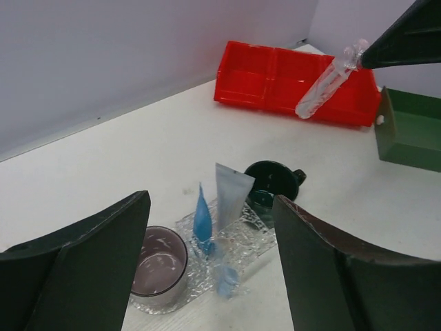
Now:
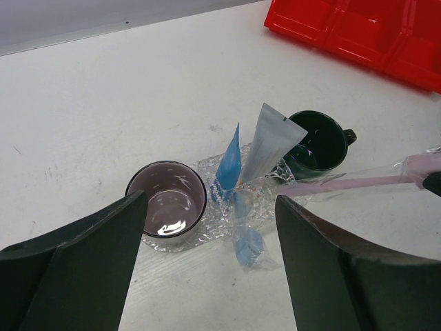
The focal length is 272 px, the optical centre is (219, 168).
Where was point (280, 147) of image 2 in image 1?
[238, 195]
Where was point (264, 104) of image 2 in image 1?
[216, 163]
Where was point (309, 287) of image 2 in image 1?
on the gripper
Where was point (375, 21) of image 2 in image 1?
[303, 81]
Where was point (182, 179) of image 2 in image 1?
[164, 241]
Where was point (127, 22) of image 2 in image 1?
[98, 118]
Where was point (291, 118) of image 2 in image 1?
[246, 170]
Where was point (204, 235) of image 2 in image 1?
[194, 290]
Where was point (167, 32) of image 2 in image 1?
[133, 120]
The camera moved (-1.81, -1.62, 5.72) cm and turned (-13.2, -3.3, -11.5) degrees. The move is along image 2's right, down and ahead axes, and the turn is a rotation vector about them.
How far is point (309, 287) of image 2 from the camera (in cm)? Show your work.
In image 1: it moves with the camera, so can't triangulate
Estimated depth ~ 9.2 cm
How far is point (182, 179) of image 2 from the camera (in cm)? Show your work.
In image 1: (164, 241)
Lens distortion: small
Corrected for the turn = (164, 241) rotated by (13.2, 3.3, 11.5) degrees = (175, 166)
Disparity in y = 166 - 179 = -13 px
Pixels from centre = 166 - 168 = -2 px
Depth = (focal length * move down - pixels from centre * move ahead) / disparity = (272 * (-1.62) - (-2) * 5.72) / (-13) = (-440.64 - (-11.44)) / (-13) = -429.2 / (-13) = 33.0 cm
